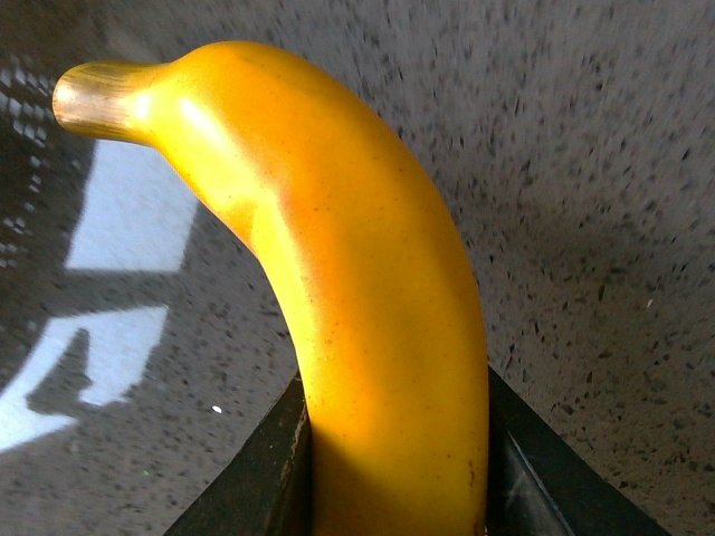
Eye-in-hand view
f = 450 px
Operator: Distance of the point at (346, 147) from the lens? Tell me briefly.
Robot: Seen from the camera, the point at (346, 147) lies at a depth of 0.071 metres.
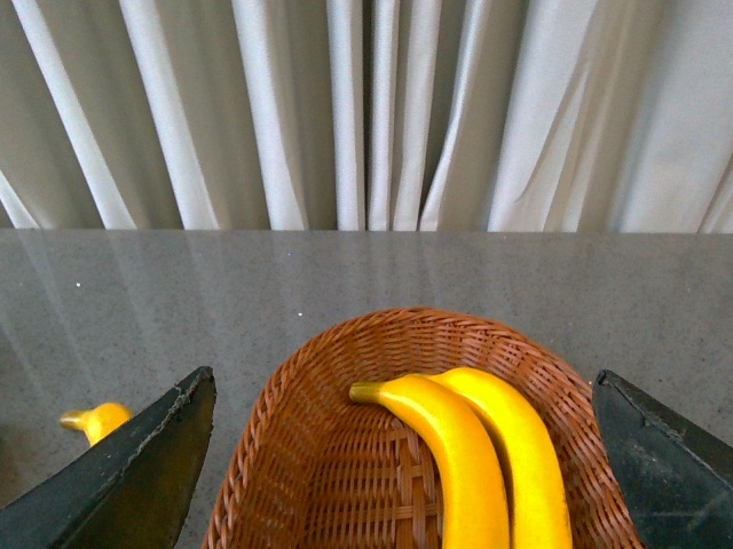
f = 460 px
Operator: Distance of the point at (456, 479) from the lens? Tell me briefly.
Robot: Seen from the camera, the point at (456, 479) lies at a depth of 0.276 metres.
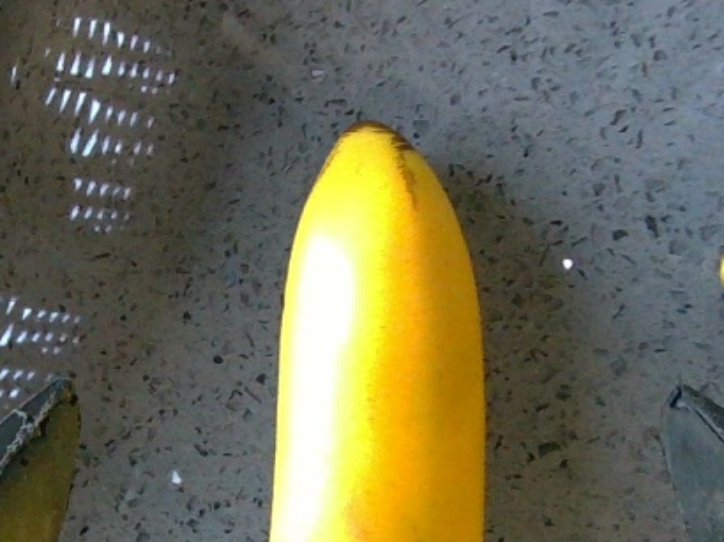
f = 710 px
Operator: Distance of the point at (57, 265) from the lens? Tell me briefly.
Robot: Seen from the camera, the point at (57, 265) lies at a depth of 0.178 metres.
